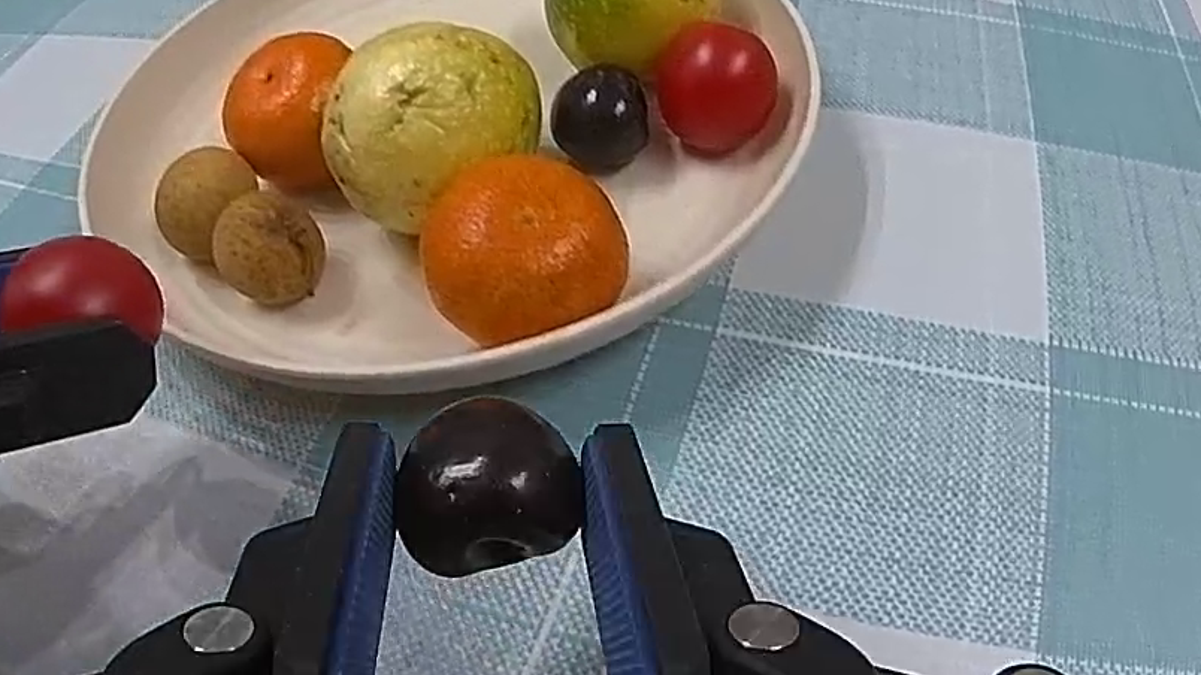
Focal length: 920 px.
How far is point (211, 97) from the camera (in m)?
0.282
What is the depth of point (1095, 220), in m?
0.198
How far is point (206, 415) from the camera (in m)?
0.202
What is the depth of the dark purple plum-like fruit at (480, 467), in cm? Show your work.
Actual size ≈ 2.3 cm
Edge pixels: (464, 400), (506, 567)
Size in the image = √((506 - 464)² + (567 - 400)²) = 172 px
Depth = focal length × actual size / size in the image = 920 × 2.3 / 172 = 12.3 cm
